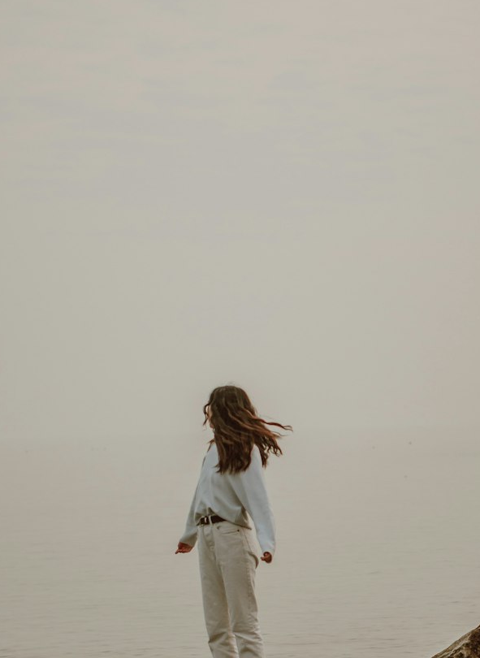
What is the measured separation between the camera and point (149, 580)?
34182 millimetres

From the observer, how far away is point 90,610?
92.2ft

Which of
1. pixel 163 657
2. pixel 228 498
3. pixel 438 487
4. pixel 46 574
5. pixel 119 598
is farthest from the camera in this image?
pixel 438 487

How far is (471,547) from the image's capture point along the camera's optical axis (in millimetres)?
39117

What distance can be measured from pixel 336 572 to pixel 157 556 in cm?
1005

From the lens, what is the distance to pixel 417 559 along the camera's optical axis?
117ft

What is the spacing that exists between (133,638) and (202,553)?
15301mm

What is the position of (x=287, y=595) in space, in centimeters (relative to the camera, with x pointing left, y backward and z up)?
(-114, -2901, -642)

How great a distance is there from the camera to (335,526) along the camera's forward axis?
50.2 m

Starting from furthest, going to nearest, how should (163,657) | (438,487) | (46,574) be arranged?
(438,487) > (46,574) > (163,657)

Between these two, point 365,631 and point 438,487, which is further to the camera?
point 438,487

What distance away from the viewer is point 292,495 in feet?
248

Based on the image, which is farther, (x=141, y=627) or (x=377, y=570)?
(x=377, y=570)

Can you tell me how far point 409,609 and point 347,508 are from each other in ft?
118

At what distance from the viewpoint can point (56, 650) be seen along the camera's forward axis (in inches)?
879

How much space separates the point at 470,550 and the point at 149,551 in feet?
38.5

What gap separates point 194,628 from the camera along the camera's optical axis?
24.2 metres

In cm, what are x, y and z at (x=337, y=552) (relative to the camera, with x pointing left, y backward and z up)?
(-320, -3936, -734)

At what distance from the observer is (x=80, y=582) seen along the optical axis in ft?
111

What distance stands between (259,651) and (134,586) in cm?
2445

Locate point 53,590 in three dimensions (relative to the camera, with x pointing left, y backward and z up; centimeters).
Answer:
(499, -3214, -698)

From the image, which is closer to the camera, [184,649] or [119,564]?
[184,649]

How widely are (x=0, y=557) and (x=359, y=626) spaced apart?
2180cm
